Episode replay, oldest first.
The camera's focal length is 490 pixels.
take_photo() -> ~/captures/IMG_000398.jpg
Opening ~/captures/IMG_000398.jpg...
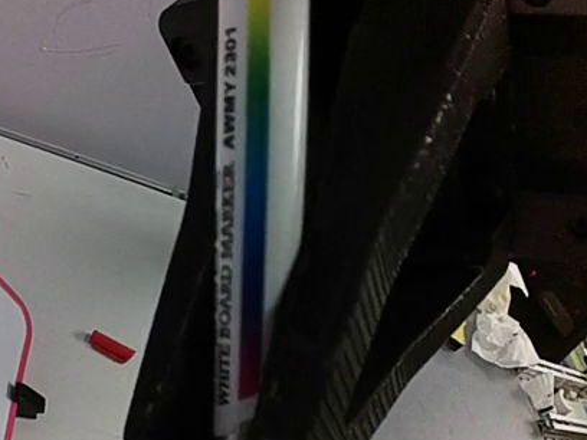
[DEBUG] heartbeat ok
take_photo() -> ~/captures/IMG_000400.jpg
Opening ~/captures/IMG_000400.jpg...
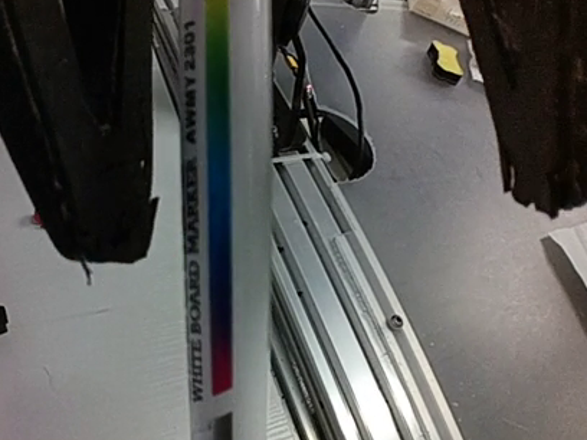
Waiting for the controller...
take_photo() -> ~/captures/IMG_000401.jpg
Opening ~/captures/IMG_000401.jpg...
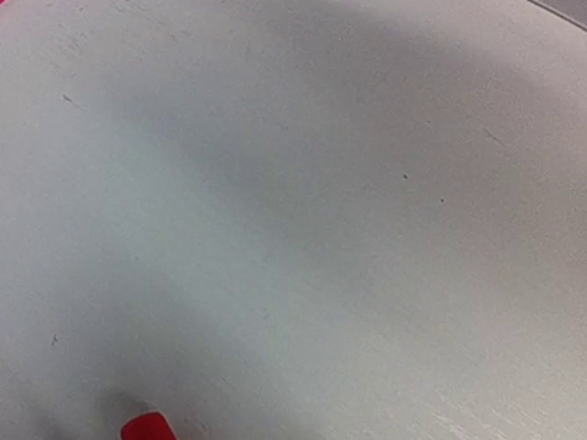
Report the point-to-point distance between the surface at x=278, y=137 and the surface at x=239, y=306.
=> Straight line: 2.3 inches.
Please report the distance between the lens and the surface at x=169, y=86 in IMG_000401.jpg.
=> Depth: 6.7 inches.
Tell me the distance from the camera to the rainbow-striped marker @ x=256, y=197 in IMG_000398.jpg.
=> The rainbow-striped marker @ x=256, y=197 in IMG_000398.jpg sits about 2.2 inches away.
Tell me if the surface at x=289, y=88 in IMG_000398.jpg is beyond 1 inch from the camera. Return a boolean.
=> true
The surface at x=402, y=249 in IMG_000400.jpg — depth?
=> About 16.5 inches from the camera.
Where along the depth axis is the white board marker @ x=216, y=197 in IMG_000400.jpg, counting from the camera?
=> Maybe 2.1 inches.
